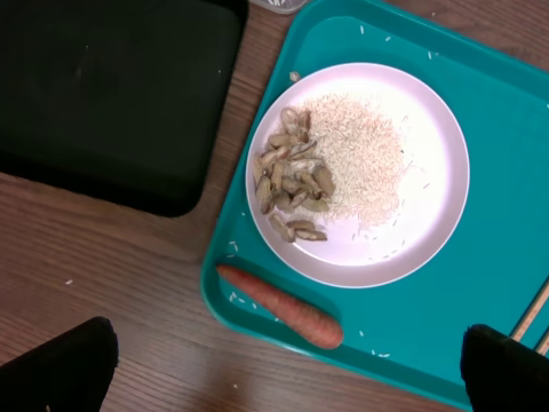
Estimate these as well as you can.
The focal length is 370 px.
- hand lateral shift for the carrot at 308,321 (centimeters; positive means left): -1.5
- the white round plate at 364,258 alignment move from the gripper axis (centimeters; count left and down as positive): (-6.6, 11.6)
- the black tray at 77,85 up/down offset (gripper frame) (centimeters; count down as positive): -2.7
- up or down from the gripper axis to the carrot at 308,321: down
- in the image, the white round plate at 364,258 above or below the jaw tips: above
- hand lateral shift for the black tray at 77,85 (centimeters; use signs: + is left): 18.0
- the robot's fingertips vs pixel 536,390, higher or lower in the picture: higher
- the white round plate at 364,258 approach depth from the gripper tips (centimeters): 21.0
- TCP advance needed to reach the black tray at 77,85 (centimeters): 25.4
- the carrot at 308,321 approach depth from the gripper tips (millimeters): 173
